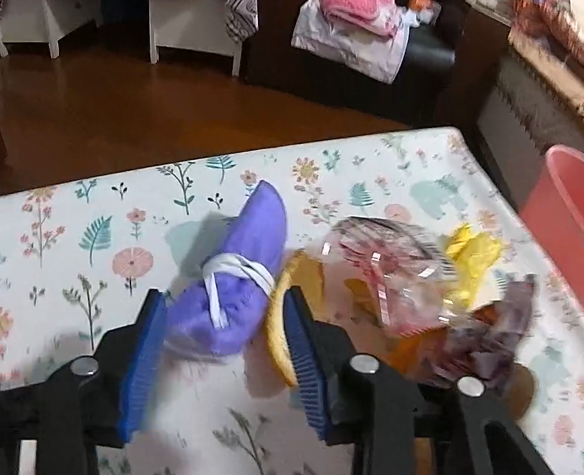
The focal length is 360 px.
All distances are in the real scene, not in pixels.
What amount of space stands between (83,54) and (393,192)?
5.396 ft

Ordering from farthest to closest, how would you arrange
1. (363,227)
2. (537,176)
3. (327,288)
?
1. (537,176)
2. (327,288)
3. (363,227)

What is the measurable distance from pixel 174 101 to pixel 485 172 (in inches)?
46.98

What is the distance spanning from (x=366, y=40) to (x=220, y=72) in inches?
24.17

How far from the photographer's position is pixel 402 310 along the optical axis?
6.24 inches

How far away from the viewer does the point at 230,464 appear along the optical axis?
5.45 inches

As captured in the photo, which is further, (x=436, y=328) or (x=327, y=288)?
(x=327, y=288)

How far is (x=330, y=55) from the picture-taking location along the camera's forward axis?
1100mm

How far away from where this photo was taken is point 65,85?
113.0 centimetres

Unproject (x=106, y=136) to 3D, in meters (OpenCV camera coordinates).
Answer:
(-0.570, -0.312, 0.983)

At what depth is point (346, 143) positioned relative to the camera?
0.283 metres

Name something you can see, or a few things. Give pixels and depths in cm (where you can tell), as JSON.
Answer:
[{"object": "white string", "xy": [255, 270]}, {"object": "dark purple wrapper", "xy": [489, 344], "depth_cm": 14.6}, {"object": "clear wrapper", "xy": [383, 273]}, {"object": "yellow wrapper", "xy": [474, 256], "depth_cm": 22.2}]

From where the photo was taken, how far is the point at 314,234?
0.761 ft

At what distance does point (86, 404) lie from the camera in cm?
6.2

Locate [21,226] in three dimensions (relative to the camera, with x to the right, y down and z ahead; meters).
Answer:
(-0.162, -0.004, 0.175)

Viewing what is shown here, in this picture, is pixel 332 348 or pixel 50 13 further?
pixel 50 13

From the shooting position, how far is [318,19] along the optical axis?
1.026 m

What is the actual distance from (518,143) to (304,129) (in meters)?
0.741
